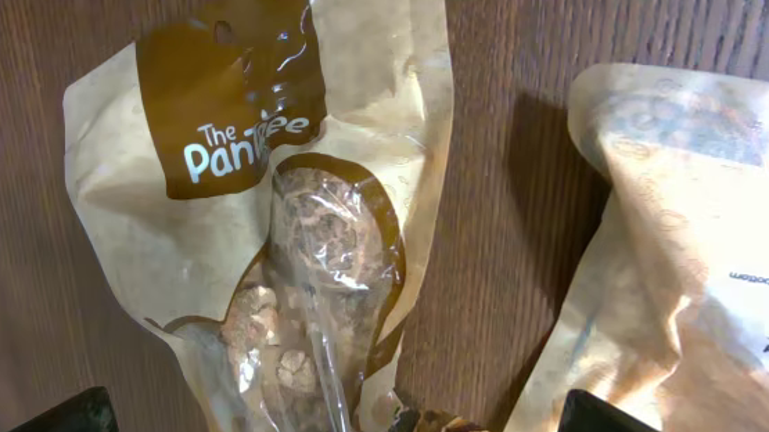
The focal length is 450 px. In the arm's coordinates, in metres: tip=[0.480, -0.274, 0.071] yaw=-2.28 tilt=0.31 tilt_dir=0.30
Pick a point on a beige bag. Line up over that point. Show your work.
Beige bag: at (667, 342)
Where the gripper would land: (373, 334)
Error right in the image ~ 0.081 m
Error up in the image ~ 0.000 m
Image right, in the arm's axes = (cos(yaw), sin(yaw)) = (cos(-2.28), sin(-2.28)) = (-0.651, -0.759)
Image up, in the arm's axes = (-sin(yaw), cos(yaw)) = (0.759, -0.651)
Move = error right * image right + error up * image up = 0.081 * (-0.651, -0.759) + 0.000 * (0.759, -0.651) = (-0.053, -0.061) m
Target = tip + move = (0.480, -0.274) + (-0.053, -0.061) = (0.427, -0.335) m
Length of the move = sqrt((-0.053)**2 + (-0.061)**2) = 0.081 m
Already lined up (within 0.02 m)? 0.081 >= 0.02, so no
